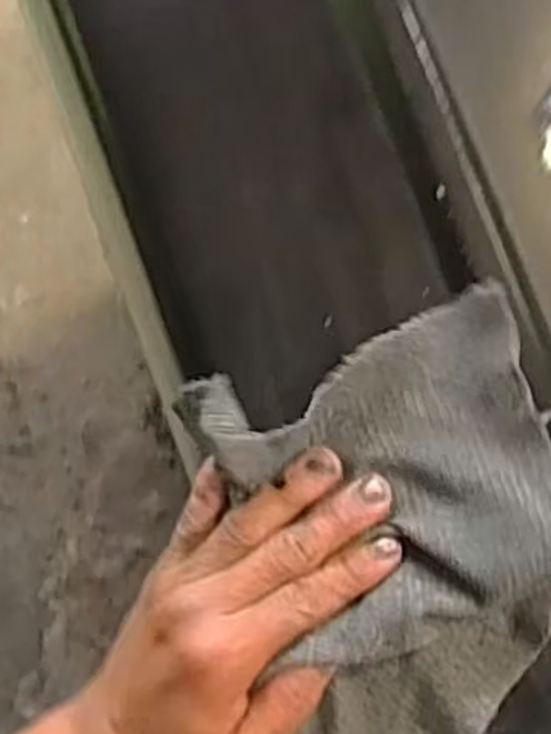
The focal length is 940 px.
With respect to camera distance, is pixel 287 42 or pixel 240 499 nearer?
pixel 240 499

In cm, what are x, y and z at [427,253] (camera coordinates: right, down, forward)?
(6.4, -4.8, 40.0)

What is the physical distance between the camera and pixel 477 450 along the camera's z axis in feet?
1.233

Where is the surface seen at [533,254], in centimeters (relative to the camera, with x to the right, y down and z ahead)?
(10.9, -4.7, 39.5)

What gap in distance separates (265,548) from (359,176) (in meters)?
0.163

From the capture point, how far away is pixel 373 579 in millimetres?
366

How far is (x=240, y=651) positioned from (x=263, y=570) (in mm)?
33

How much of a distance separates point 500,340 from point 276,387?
0.307 ft

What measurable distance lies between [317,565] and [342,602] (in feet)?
0.057

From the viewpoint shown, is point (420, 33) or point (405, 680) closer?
point (405, 680)

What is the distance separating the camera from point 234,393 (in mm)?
390

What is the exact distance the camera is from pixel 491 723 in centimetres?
36.2

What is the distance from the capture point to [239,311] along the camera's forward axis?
401 millimetres

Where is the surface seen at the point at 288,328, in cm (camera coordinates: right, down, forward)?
(0.6, -1.6, 39.6)

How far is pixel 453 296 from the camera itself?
0.391 metres

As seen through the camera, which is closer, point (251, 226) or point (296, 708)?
point (296, 708)

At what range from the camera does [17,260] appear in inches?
99.28

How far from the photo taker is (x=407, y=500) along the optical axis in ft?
1.235

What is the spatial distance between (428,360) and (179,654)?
0.154m

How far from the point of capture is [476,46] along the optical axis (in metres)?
0.412

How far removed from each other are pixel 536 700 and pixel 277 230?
0.721 feet
